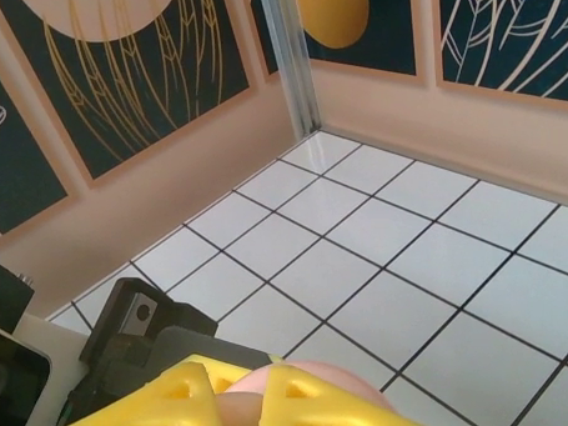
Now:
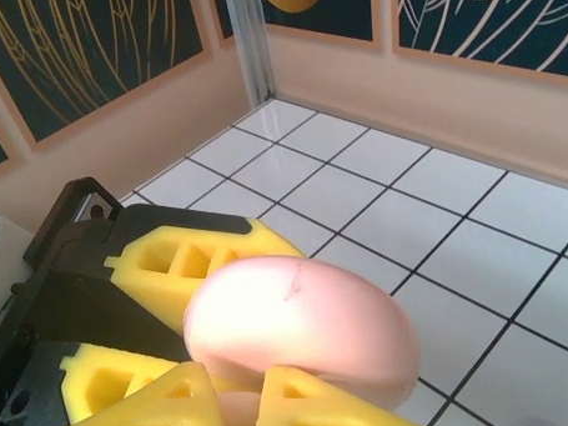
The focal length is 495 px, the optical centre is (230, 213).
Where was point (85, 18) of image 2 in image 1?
[138, 63]
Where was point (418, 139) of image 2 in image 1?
[465, 171]
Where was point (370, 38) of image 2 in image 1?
[413, 72]
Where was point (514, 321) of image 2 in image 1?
[567, 363]
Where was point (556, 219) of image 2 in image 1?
out of view
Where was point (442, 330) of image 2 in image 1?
[490, 370]
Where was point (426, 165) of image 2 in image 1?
[473, 198]
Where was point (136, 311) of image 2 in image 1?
hidden
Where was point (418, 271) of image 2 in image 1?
[466, 309]
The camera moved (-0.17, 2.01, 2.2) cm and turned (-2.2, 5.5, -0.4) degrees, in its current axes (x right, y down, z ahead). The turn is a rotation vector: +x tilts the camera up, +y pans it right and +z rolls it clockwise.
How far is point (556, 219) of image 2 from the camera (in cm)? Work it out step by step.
Same point in image 1: out of view, so can't triangulate
Estimated depth ≈ 51.8 cm
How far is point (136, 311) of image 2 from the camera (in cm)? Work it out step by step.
Same point in image 1: hidden, so can't triangulate
Estimated depth ≈ 13.3 cm
